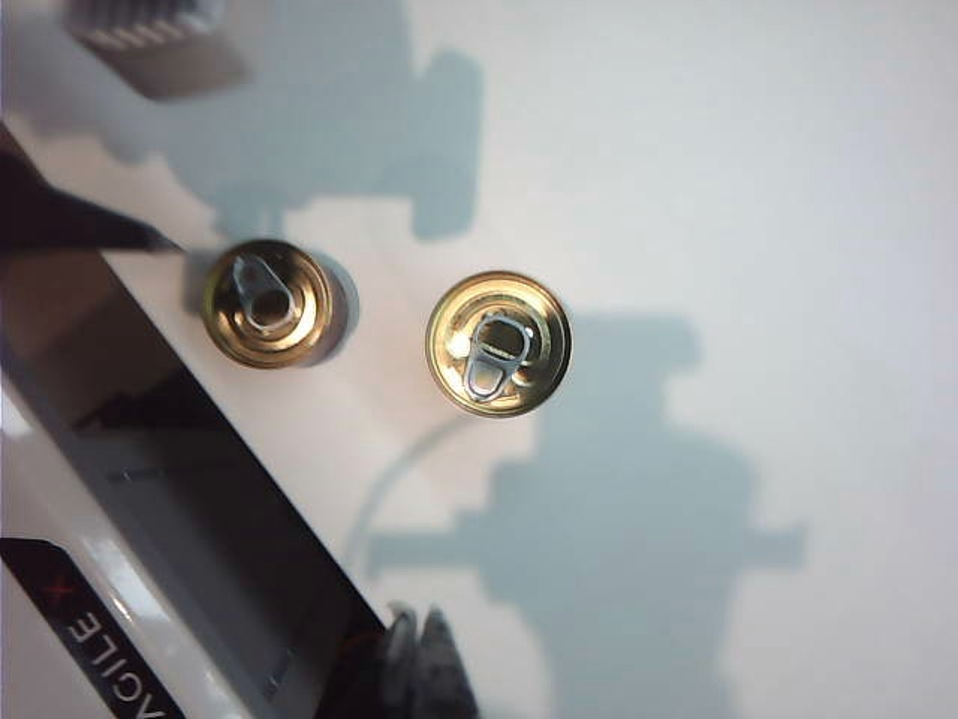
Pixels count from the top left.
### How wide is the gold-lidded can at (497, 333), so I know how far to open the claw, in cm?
5.3 cm.

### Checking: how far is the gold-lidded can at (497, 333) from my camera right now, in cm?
25.0 cm.

